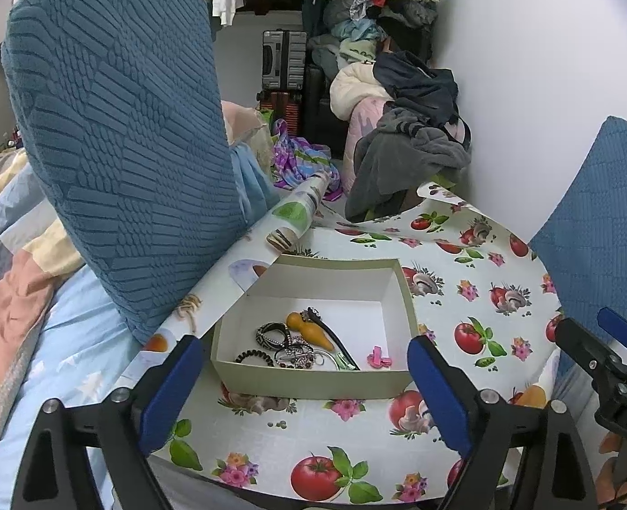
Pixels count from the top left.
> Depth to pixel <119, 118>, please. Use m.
About 0.188m
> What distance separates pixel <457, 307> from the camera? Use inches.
About 18.9in
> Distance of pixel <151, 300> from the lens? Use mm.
About 262mm
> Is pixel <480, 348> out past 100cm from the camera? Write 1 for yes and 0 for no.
0
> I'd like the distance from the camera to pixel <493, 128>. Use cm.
About 81.6cm
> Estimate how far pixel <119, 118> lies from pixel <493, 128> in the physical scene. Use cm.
About 112.6cm
